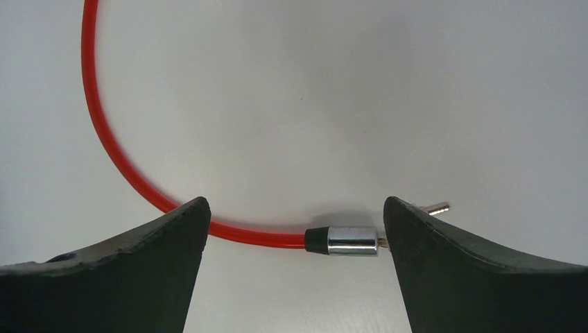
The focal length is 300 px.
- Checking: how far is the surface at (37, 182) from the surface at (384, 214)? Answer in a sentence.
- The direct distance between the surface at (37, 182) and the surface at (384, 214) works out to 17.7 in.
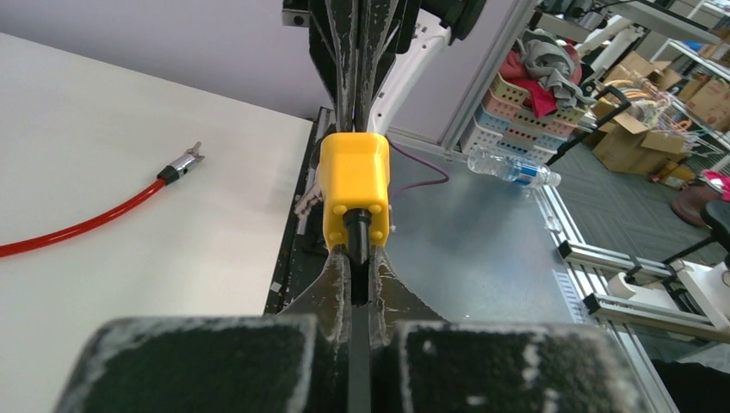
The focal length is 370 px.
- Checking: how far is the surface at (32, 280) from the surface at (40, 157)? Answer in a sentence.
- The direct distance between the surface at (32, 280) and the surface at (40, 157) works out to 8.1 in.
